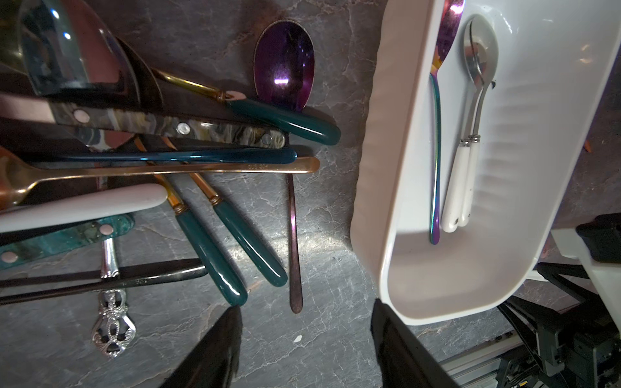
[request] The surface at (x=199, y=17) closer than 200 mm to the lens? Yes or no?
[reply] yes
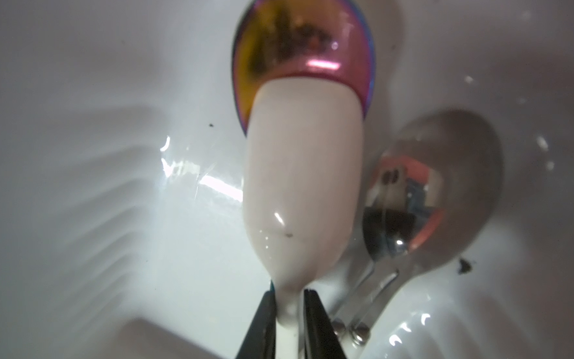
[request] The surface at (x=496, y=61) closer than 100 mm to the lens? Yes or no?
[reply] yes
